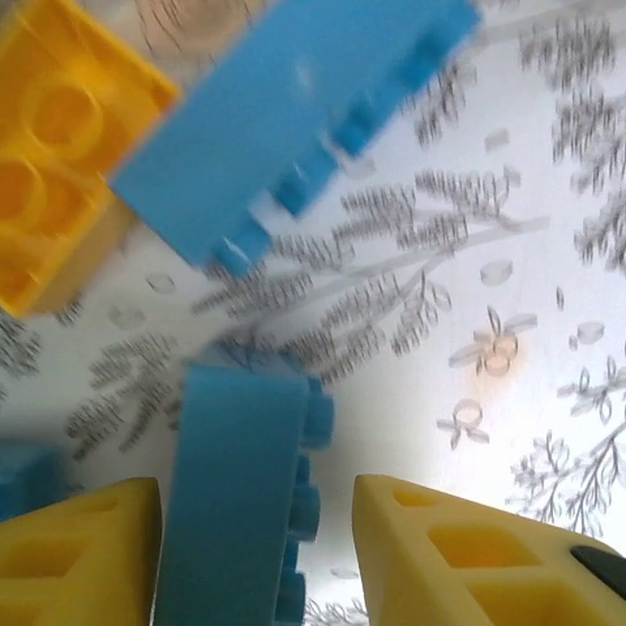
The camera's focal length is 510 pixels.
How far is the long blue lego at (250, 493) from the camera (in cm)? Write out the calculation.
Real span ≈ 2.3 cm
Opposite edges: (172, 482), (318, 504)
Span in pixels = √((318 − 172)² + (504 − 482)²) = 148 px
Depth = focal length × real span / span in pixels = 510 × 2.3 / 148 = 7.9 cm
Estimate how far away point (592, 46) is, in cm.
10.3
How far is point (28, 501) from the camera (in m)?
0.100
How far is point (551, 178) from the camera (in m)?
0.104
